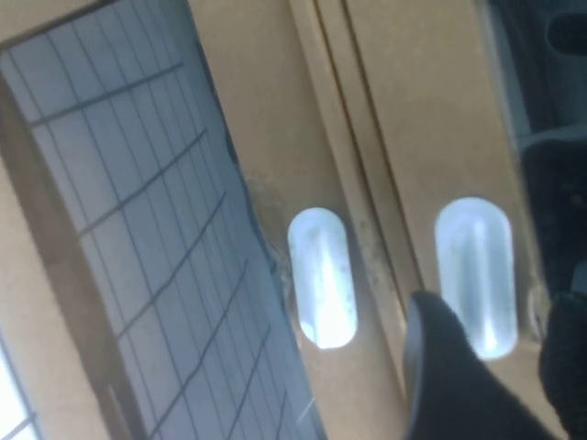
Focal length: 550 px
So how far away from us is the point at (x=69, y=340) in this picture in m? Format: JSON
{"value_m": 0.184}
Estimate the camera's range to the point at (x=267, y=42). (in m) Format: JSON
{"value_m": 0.139}
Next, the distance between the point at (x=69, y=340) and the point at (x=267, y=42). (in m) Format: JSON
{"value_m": 0.116}
